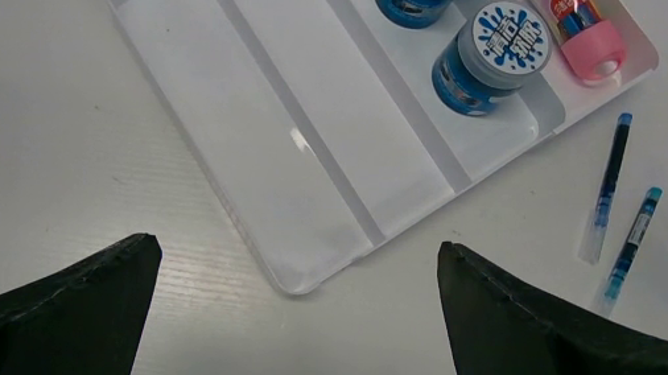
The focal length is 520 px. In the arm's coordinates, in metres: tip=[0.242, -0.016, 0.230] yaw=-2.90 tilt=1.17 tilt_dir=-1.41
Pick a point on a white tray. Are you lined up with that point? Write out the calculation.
White tray: at (329, 147)
Where the gripper would land, going straight down: (246, 304)
Offset right in the picture: about 0.057 m
Offset up in the picture: about 0.119 m
Picture right, in the arm's axes = (cos(yaw), sin(yaw)) = (cos(-2.90), sin(-2.90)) = (-0.971, -0.239)
Picture up, in the arm's axes = (-sin(yaw), cos(yaw)) = (0.239, -0.971)
Move = offset right * picture right + offset up * picture up = 0.057 * (-0.971, -0.239) + 0.119 * (0.239, -0.971) = (-0.027, -0.129) m
New position = tip + move = (0.242, -0.016) + (-0.027, -0.129) = (0.215, -0.145) m
Distance to move = sqrt((-0.027)^2 + (-0.129)^2) = 0.132 m
Lined up (within 0.02 m)? 0.132 >= 0.02, so no
